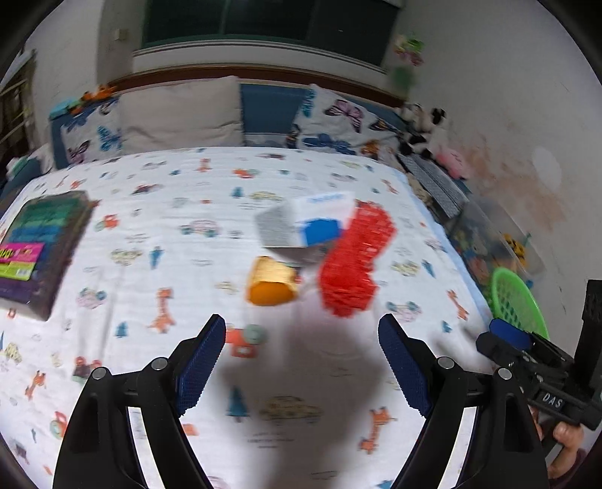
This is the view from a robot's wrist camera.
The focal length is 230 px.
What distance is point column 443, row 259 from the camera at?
33.3 cm or so.

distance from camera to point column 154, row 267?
Around 22.7 cm.

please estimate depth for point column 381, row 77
It's 146.9 cm away.

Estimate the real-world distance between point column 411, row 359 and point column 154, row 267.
My estimate is 25.9 cm.

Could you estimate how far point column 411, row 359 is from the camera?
Looks like 7.6 cm.

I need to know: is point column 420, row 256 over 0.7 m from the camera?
No.

